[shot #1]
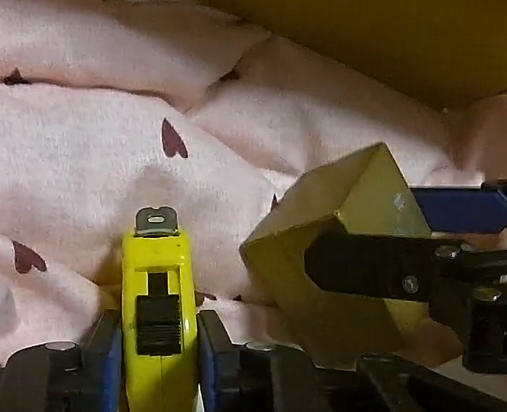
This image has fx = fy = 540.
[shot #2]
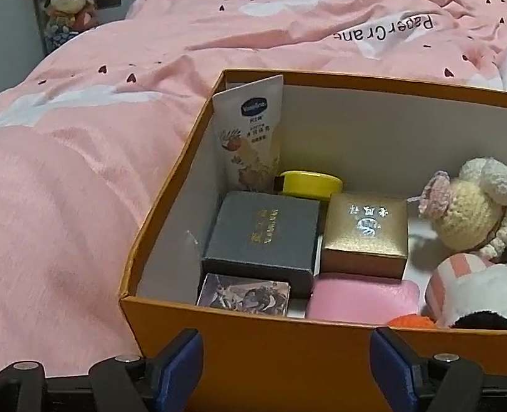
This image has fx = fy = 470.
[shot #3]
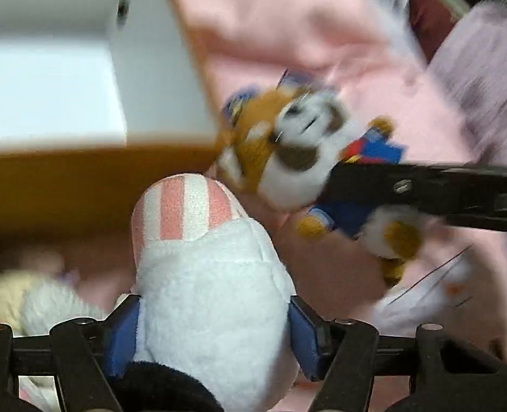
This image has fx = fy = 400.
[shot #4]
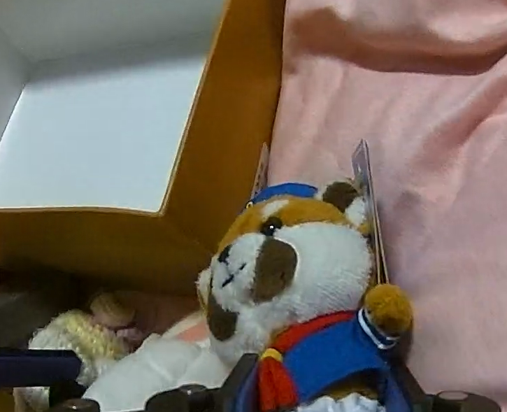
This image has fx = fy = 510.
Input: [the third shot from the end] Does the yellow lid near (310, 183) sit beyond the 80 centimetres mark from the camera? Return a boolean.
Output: false
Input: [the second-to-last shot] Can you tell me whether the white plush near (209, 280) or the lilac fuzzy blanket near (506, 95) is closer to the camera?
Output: white plush
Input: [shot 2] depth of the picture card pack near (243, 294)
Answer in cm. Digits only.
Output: 29.7
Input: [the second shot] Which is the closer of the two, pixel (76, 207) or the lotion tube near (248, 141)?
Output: pixel (76, 207)
